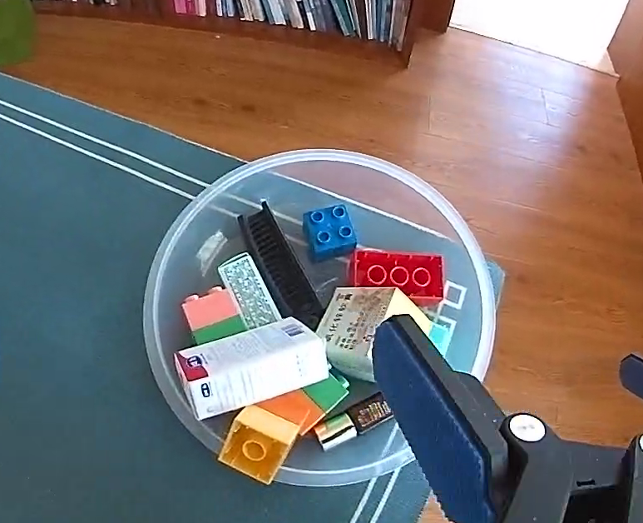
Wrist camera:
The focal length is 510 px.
[request] At what distance from the camera does point column 436, row 85 appear (feet)?
[reply] 4.9 feet
[request] Checking: how far is point column 65, row 475 from my camera right now (feet)?
[reply] 0.9 feet
[request] How far is point column 65, row 475 away from point column 267, row 76 (feet)?
[reply] 4.4 feet
[request] Looking at this photo, what's the depth of point column 267, row 76 (feet)?
[reply] 4.7 feet
[request] Tell me how far into the scene point column 449, row 116 sits, measured from the camera. Answer in feet.
[reply] 4.7 feet
[request] So how far away from us is point column 437, row 72 in this picture (feet)?
[reply] 5.0 feet
[request] Is the distance from the camera to point column 71, row 190 greater than the distance to point column 412, row 64? True or false?
[reply] False
